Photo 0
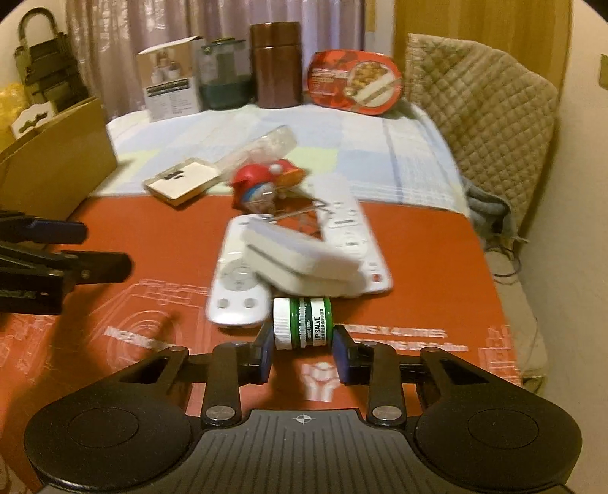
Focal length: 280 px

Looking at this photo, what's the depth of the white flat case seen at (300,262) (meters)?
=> 0.134 meters or so.
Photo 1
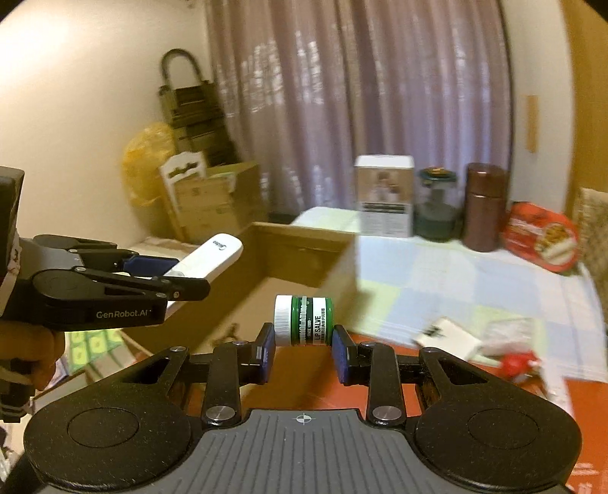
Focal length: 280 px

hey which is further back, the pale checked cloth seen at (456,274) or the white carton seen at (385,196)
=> The white carton is further.
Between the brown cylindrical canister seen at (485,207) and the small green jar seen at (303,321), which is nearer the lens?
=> Looks like the small green jar.
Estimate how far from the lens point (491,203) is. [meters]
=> I'd say 0.522 meters.
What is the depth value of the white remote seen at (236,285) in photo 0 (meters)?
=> I'd estimate 0.193 meters.
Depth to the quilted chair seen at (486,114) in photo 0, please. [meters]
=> The camera is 0.487 meters from the quilted chair seen at (486,114) in photo 0.
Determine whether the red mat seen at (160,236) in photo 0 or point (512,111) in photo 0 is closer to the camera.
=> Looks like the red mat seen at (160,236) in photo 0.
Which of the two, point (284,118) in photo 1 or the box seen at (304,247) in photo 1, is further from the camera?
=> Point (284,118) in photo 1 sits farther back.
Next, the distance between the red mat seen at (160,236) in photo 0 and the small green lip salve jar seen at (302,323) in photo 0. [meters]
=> Close to 0.197 meters.
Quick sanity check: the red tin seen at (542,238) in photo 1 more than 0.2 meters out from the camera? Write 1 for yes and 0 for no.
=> 1
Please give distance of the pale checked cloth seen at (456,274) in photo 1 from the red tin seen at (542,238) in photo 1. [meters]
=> About 0.246 meters.
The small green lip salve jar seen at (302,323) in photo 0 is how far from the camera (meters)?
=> Roughly 0.136 meters from the viewpoint.
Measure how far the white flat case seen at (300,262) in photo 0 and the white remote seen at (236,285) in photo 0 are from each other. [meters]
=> Roughly 0.076 meters.
